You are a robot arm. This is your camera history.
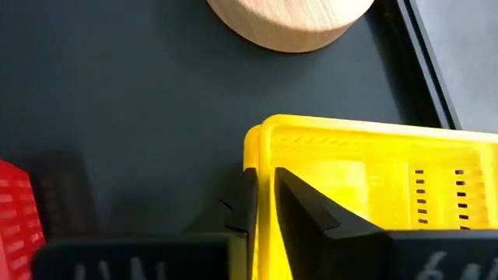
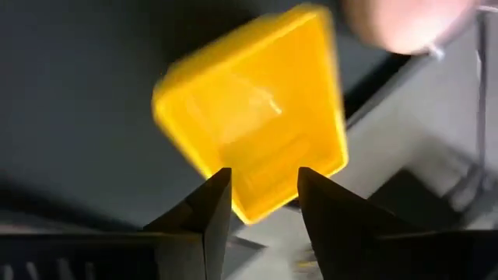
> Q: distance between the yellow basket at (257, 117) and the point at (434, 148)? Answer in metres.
0.321 m.
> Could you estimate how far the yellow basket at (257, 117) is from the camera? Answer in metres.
0.215 m.
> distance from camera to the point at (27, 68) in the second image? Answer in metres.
0.149 m.
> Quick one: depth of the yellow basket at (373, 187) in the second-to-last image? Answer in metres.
0.163 m.
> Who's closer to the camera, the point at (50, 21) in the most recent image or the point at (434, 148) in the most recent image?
The point at (50, 21) in the most recent image.
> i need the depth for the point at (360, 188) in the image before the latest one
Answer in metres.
0.161 m.
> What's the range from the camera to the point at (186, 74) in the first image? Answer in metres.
0.170 m.
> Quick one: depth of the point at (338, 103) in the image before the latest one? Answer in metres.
0.194 m.
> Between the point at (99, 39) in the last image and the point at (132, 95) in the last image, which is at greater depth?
The point at (132, 95) in the last image.
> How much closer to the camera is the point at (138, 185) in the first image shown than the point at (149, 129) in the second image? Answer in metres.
0.047 m.
